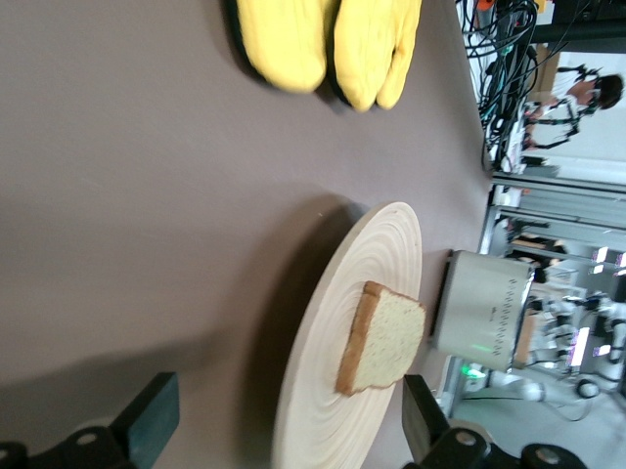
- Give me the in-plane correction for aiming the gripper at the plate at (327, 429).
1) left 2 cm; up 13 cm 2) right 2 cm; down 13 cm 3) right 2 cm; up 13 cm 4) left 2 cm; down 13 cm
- 2) right 2 cm; down 13 cm
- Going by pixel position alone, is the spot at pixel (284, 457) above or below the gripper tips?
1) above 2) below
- 2) below
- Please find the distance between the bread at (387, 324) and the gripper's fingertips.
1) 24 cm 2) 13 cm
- 1) 24 cm
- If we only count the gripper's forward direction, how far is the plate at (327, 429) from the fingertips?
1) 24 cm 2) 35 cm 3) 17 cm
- 3) 17 cm
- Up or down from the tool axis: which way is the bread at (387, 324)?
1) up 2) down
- 2) down
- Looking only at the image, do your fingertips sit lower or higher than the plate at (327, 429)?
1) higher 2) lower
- 1) higher
